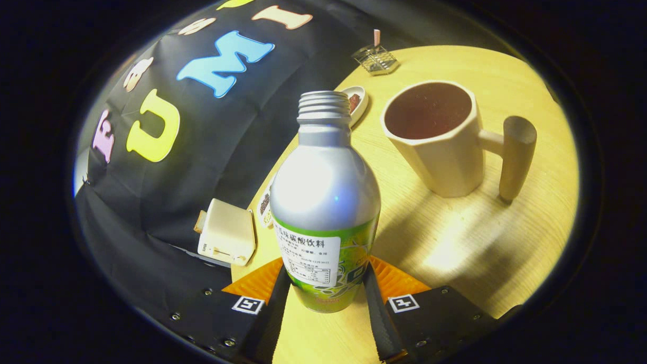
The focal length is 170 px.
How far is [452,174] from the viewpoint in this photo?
0.387ft

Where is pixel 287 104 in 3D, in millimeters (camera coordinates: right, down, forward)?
(-136, -328, 574)

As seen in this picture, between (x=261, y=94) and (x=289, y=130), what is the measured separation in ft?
0.629

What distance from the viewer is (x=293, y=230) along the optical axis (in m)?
0.080

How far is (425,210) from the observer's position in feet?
0.582

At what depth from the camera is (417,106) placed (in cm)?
13.7

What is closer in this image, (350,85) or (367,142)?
(367,142)

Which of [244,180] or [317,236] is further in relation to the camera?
[244,180]

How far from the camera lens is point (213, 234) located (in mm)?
325

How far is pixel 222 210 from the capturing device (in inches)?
16.64

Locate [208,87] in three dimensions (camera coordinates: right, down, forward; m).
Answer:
(-0.415, -0.395, 0.427)

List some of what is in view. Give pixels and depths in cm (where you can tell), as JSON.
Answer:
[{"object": "little wire basket", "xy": [375, 59]}, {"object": "black cloth wall", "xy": [205, 167], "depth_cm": 53.7}, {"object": "small white dish", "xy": [356, 102], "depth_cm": 37.6}, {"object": "small cream box", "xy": [227, 231], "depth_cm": 35.8}, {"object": "counter", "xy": [460, 246], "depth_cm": 12.7}]

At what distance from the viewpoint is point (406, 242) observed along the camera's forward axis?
17.4 centimetres

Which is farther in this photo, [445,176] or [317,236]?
[445,176]

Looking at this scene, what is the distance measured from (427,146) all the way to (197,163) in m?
0.683

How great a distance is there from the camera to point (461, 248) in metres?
0.125

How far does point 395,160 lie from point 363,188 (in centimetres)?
18.9

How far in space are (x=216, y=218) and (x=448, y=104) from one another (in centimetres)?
50.3
